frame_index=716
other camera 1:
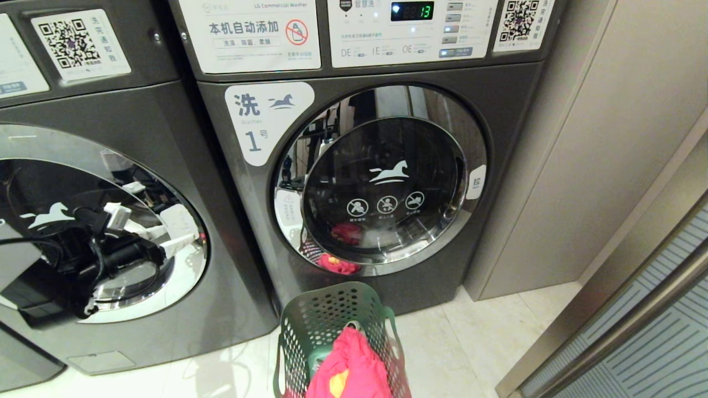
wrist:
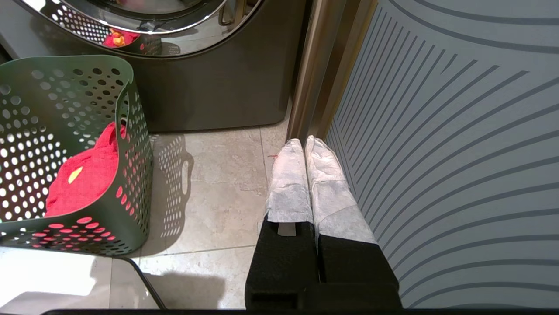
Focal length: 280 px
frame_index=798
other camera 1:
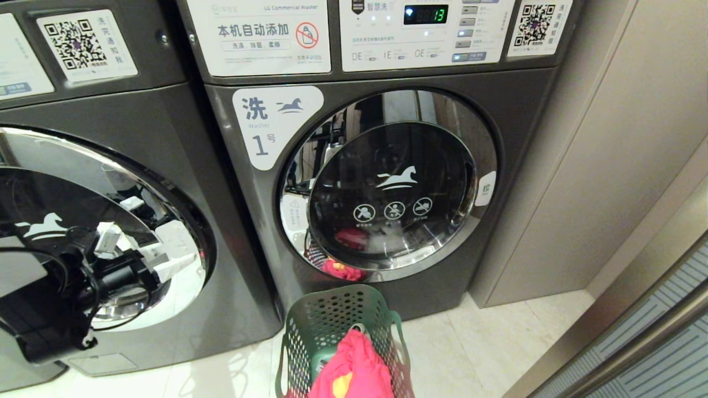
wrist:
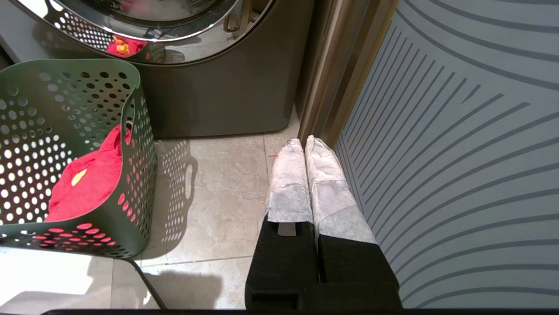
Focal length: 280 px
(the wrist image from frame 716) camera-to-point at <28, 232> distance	44.0cm
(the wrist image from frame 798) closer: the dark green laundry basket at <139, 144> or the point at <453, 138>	the point at <453, 138>
